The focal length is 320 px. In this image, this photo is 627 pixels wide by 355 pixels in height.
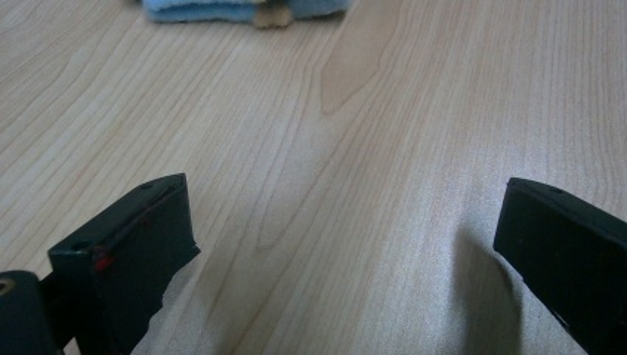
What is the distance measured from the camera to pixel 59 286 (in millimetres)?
54

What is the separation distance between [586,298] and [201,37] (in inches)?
6.71

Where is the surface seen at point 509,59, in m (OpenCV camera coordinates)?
(0.084, -0.051, 0.137)

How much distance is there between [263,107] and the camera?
0.434 ft

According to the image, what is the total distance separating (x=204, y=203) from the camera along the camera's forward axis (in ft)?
0.370

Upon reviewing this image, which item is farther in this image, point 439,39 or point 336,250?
point 439,39

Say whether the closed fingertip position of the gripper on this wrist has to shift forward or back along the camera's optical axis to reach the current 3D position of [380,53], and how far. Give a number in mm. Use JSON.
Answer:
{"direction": "forward", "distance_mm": 30}

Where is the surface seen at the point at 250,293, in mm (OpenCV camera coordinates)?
(-19, 35, 97)

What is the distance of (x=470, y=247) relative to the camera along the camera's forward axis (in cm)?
10.0

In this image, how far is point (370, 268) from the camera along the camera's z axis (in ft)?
0.323

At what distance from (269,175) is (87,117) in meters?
0.087

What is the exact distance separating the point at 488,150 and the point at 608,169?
3.9 cm

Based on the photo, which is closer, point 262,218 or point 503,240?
point 503,240

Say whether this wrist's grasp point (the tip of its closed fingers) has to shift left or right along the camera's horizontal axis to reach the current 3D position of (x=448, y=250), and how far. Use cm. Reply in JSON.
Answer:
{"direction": "right", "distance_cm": 3.3}

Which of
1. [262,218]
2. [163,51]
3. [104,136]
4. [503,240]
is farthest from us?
[163,51]

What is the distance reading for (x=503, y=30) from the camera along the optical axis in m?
0.146

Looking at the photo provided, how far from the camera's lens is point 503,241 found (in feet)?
0.286

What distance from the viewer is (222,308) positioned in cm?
9.6

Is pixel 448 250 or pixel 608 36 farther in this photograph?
pixel 608 36

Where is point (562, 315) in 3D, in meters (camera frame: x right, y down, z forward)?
(0.054, 0.030, 0.068)

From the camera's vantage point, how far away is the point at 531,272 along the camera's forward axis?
76mm

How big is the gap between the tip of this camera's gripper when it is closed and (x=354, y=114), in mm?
36

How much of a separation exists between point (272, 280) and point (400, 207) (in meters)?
0.048

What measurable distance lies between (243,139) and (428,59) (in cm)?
8.7

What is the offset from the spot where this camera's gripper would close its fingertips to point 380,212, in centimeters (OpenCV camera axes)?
(1.3, 0.4, -0.6)

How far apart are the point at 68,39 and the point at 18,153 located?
0.230 ft

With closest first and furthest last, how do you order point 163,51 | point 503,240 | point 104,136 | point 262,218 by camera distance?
point 503,240 < point 262,218 < point 104,136 < point 163,51
